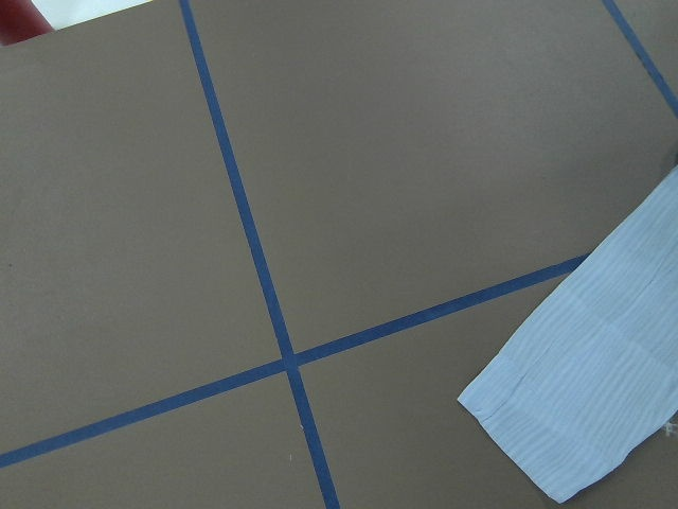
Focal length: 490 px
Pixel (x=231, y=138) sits 0.46 meters from the camera.
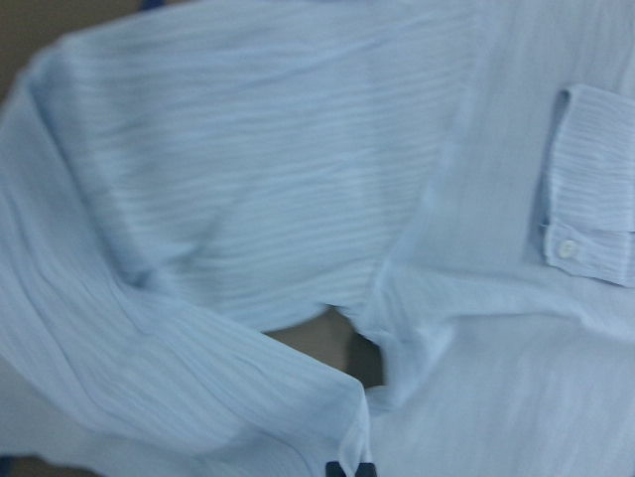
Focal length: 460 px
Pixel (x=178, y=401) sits 0.21 meters from the camera.
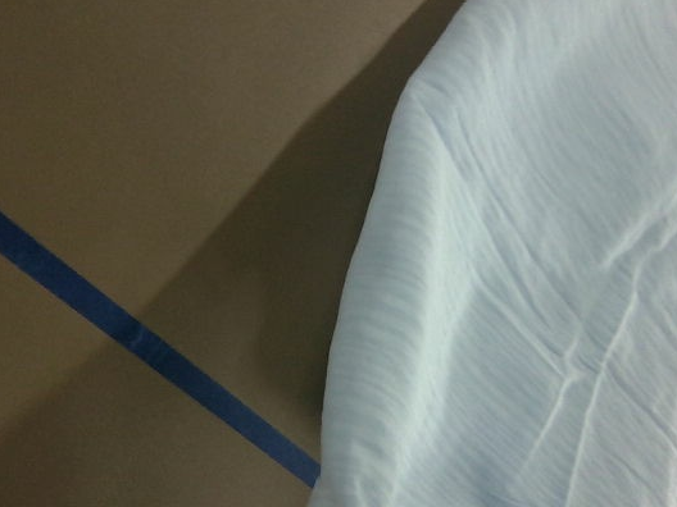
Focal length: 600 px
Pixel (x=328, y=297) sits 0.23 meters from the camera.
